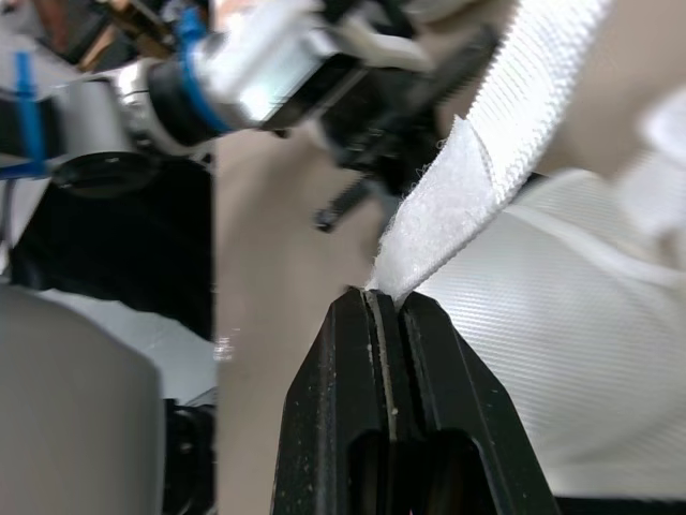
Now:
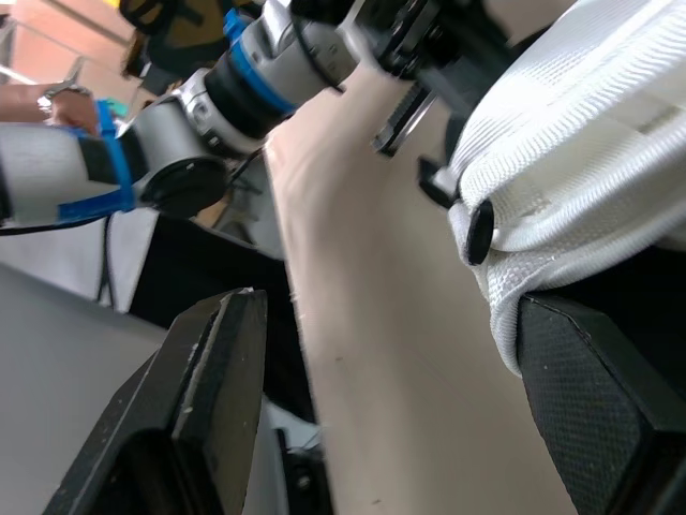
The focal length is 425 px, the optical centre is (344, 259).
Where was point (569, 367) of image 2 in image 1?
on the gripper
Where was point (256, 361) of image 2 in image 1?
on the gripper
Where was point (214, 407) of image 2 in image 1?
on the gripper
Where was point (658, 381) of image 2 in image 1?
on the gripper
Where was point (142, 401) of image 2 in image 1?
on the gripper
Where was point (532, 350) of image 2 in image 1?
on the gripper
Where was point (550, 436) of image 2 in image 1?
on the gripper
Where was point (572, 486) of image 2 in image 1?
on the gripper
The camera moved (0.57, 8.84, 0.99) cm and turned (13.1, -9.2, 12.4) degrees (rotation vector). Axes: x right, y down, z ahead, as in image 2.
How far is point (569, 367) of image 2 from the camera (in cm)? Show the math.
Same point in image 1: it moves with the camera, so can't triangulate
Depth ≈ 7.3 cm
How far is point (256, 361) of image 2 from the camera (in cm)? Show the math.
Same point in image 1: it moves with the camera, so can't triangulate
Depth ≈ 8.6 cm
